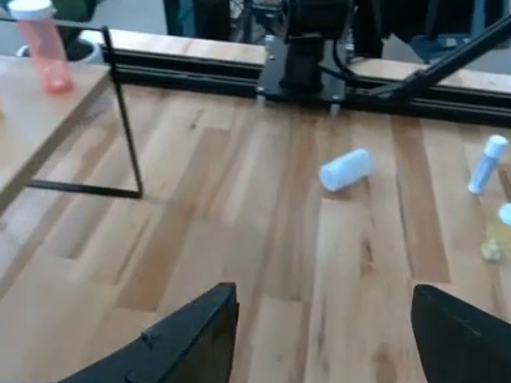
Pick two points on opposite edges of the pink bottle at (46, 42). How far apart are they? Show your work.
Actual span ≈ 2.4 cm
Endpoints: (29, 50), (59, 37)
Apparent span = √((59 − 29)² + (50 − 37)²) = 33 px
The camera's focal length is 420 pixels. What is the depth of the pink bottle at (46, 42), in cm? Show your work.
Distance = focal length × actual span ÷ apparent span = 420 × 2.4 ÷ 33 = 30.5 cm
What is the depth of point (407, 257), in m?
0.432
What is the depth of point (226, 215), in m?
0.456
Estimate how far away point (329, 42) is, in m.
0.591
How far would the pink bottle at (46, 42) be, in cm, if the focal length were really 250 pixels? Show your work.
Distance = focal length × actual span ÷ apparent span = 250 × 2.4 ÷ 33 = 18.2 cm
